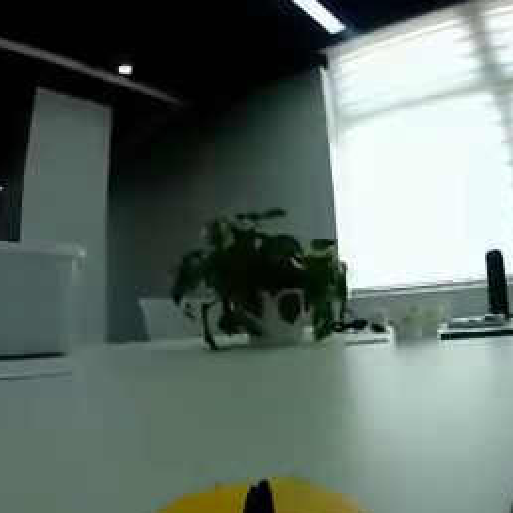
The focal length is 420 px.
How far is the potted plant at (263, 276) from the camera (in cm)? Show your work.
Real size ≈ 39.9 cm
Endpoints: (175, 279), (344, 274)
Size in pixels = √((344 − 175)² + (279 − 274)²) = 169 px
Distance = focal length × real size ÷ size in pixels = 420 × 39.9 ÷ 169 = 99.2 cm
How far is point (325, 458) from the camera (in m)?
0.207
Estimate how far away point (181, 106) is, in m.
3.442
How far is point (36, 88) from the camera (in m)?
2.679
